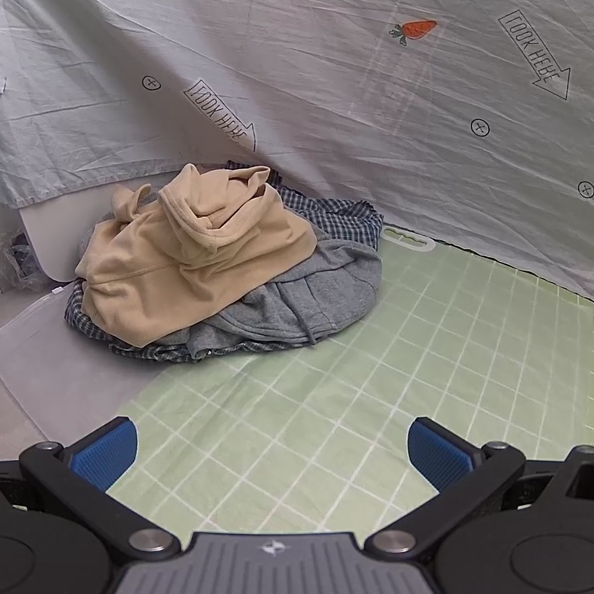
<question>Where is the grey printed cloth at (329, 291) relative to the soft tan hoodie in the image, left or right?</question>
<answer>right</answer>
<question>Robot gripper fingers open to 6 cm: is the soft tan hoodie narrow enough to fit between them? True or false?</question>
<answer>false</answer>
